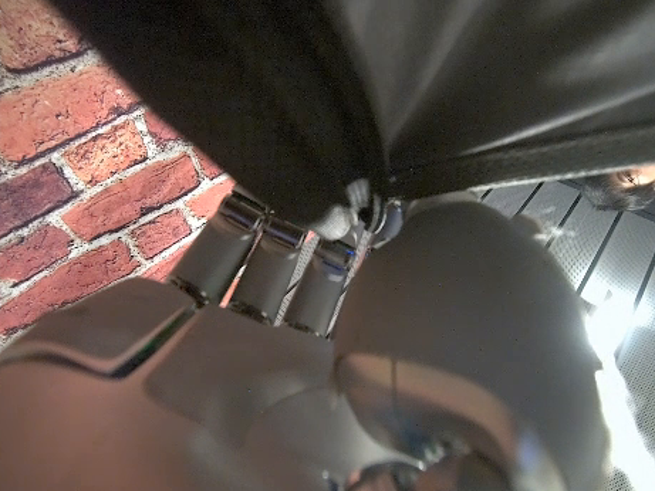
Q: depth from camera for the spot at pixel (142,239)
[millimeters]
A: The z-distance from the camera to the spot at pixel (142,239) is 492 mm.
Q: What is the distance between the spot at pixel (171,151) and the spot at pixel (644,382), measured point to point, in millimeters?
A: The real-world distance between the spot at pixel (171,151) and the spot at pixel (644,382) is approximately 1570 mm.
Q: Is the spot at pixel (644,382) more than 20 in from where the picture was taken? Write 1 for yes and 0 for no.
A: 1
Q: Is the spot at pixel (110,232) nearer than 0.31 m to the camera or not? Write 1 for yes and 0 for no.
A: 0
